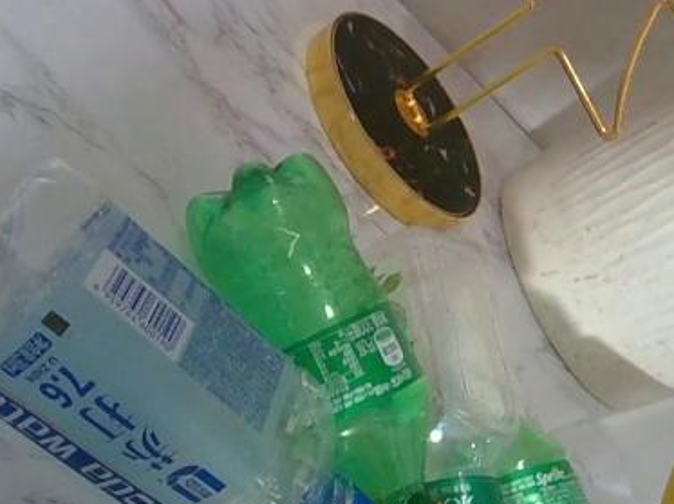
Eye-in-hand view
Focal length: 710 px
Would the blue-label bottle at <112, 367> sit on the left once the photo is rotated through 180 degrees? Answer in JSON. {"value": "no"}
Should the operator aim the camera further left or right to push the blue-label bottle at <112, 367> out of the frame sooner? Answer in JSON. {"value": "right"}
